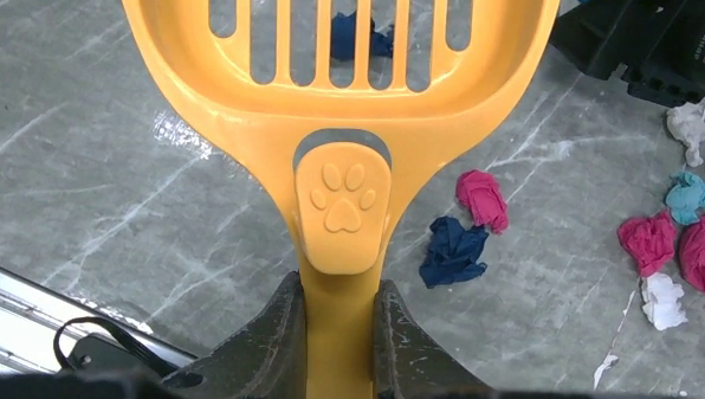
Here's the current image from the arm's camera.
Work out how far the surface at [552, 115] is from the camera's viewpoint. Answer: 407 millimeters
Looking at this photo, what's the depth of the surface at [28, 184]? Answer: 319 millimeters
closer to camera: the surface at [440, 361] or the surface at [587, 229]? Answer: the surface at [440, 361]
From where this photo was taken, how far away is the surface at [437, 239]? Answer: 359 millimeters
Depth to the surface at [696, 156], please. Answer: 422 millimeters
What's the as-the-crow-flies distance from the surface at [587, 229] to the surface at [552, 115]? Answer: 96 millimeters
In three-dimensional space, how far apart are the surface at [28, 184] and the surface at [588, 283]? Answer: 405 millimeters
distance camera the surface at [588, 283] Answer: 402 millimeters
